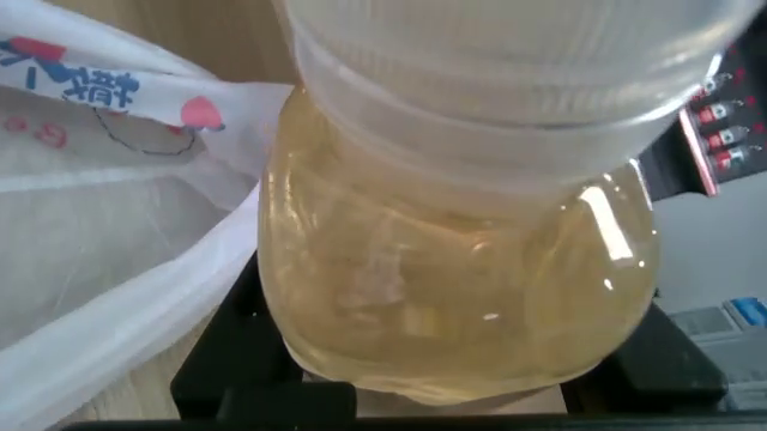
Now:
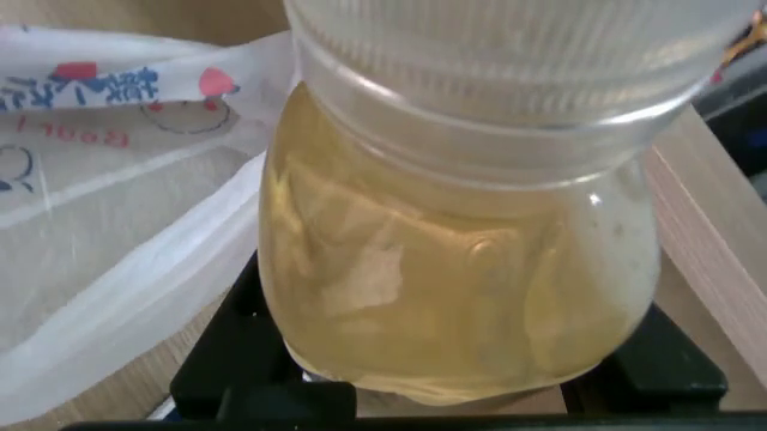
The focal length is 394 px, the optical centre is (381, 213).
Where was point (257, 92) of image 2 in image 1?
[236, 134]
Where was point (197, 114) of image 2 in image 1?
[158, 134]
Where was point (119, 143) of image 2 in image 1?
[54, 141]
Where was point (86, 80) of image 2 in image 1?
[48, 64]
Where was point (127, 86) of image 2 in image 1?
[97, 87]
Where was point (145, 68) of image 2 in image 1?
[127, 74]
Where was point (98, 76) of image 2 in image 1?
[66, 64]
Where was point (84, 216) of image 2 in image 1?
out of view
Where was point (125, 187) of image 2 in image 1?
[44, 196]
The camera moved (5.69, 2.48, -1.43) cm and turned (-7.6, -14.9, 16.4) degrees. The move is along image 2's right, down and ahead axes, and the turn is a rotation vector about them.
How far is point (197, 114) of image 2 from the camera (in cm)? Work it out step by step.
In image 1: (158, 134)
Lens distortion: small
With the camera's turn undone = (158, 134) rotated by (7.6, 14.9, -16.4) degrees = (255, 138)
Disparity in x = 255 - 197 = 58 px
Pixels from centre = 255 - 381 = -126 px
Depth = (focal length × move right - pixels from centre × move ahead) / disparity = (394 × 5.69 - (-126) × (-1.43)) / 58 = (2241.86 - 180.18) / 58 = 2061.68 / 58 = 35.5 cm
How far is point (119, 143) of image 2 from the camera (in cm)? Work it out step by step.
In image 1: (54, 141)
Lens distortion: small
With the camera's turn undone = (54, 141) rotated by (7.6, 14.9, -16.4) degrees = (182, 172)
Disparity in x = 182 - 119 = 63 px
Pixels from centre = 182 - 381 = -199 px
Depth = (focal length × move right - pixels from centre × move ahead) / disparity = (394 × 5.69 - (-199) × (-1.43)) / 63 = (2241.86 - 284.57) / 63 = 1957.29 / 63 = 31.1 cm
